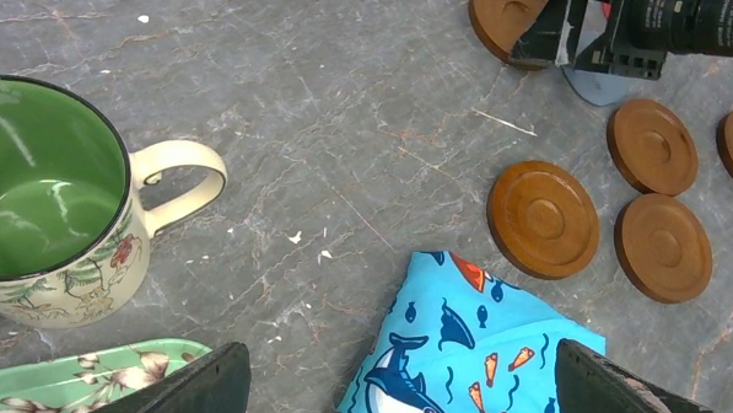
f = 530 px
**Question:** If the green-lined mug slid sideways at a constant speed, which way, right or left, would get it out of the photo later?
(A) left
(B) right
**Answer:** (B)

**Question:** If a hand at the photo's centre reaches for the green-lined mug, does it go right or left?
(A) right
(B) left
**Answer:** (B)

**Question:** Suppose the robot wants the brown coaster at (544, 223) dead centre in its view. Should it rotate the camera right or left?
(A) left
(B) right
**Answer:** (B)

